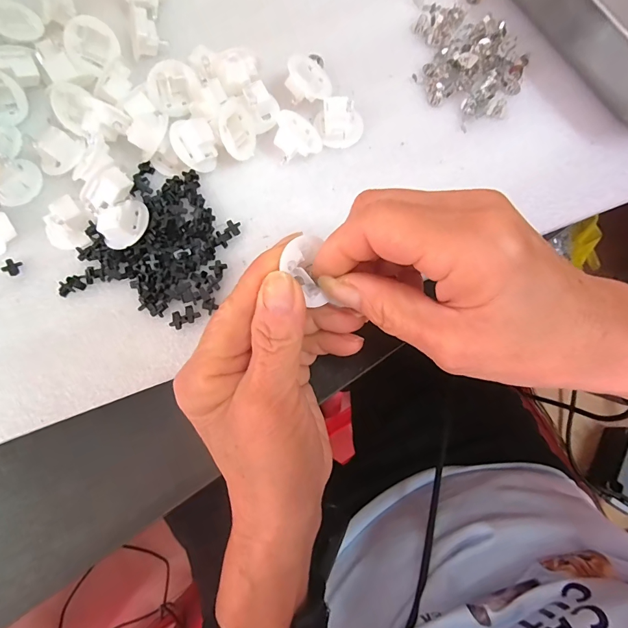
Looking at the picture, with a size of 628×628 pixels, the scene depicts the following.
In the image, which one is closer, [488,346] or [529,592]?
[488,346]

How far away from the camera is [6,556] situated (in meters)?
0.21

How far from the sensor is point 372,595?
0.27 m

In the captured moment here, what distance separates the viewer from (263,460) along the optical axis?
0.16 m

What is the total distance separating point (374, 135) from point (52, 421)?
26.6 centimetres

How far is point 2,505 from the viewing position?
0.21 metres

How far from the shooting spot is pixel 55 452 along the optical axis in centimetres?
21.9

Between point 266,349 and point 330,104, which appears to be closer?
point 266,349

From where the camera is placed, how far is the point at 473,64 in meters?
0.25

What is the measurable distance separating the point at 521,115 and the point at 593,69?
1.89 inches

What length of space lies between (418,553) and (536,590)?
0.07 meters

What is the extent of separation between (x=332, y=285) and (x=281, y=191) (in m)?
0.10

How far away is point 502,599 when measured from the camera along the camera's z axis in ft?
0.75

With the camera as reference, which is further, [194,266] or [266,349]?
[194,266]

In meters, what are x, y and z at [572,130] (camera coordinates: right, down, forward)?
(0.173, -0.123, 0.252)

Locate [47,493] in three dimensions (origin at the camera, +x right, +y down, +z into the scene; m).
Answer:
(-0.153, 0.103, 0.216)

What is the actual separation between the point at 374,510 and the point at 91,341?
25.4 centimetres

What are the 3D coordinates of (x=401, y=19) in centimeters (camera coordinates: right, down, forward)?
(6.3, -21.2, 27.1)

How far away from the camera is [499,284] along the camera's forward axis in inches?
4.91

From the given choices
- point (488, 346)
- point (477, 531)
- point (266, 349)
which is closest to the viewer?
point (488, 346)

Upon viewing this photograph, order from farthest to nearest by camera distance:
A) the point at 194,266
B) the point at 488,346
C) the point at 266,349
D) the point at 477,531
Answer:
1. the point at 477,531
2. the point at 194,266
3. the point at 266,349
4. the point at 488,346

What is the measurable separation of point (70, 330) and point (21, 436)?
0.07 metres

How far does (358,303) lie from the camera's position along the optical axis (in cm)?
16.7
